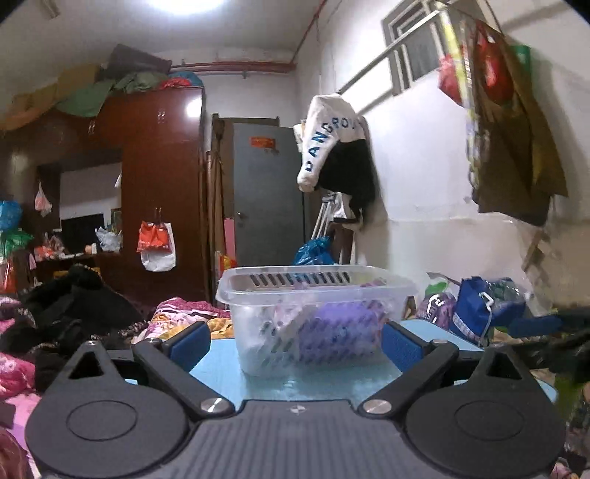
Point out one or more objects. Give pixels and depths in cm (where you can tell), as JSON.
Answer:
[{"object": "light blue table", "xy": [218, 365], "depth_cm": 38.1}, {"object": "clear slotted plastic basket", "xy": [258, 295]}, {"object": "brown wardrobe", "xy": [162, 177], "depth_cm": 219.7}, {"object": "purple patterned package", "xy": [339, 328], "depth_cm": 36.3}]

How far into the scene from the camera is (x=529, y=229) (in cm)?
62.2

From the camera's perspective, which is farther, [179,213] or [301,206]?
[301,206]

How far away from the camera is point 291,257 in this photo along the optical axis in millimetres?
2940

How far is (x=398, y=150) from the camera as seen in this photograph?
1.25 meters

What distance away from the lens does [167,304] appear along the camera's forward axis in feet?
4.16

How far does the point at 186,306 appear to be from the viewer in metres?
1.29

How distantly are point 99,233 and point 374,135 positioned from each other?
2549 mm

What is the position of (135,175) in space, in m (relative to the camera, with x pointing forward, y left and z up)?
(2.126, 1.472, 0.798)

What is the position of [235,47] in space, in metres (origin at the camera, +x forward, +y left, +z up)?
(2.495, 0.730, 2.595)

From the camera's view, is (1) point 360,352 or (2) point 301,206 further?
(2) point 301,206

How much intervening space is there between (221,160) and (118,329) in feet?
7.23

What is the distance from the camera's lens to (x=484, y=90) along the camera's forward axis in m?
0.52

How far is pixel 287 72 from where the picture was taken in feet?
9.04

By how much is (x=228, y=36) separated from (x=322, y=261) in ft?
9.11

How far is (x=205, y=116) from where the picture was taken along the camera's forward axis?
8.609 feet

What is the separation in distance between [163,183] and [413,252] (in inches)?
83.46
